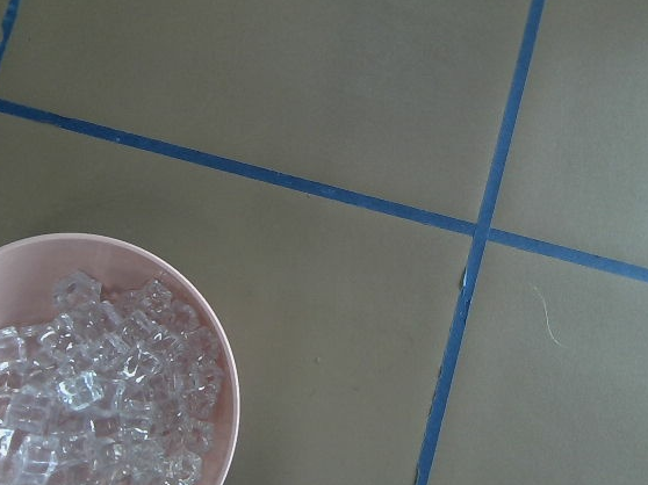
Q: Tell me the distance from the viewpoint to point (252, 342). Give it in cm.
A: 40.4 cm
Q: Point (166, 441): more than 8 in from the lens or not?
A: Yes
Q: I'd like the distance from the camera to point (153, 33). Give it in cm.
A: 43.0 cm
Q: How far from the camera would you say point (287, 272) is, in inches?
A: 16.1 in
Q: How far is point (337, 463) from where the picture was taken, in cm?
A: 39.5 cm
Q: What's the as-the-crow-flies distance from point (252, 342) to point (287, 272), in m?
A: 0.060 m
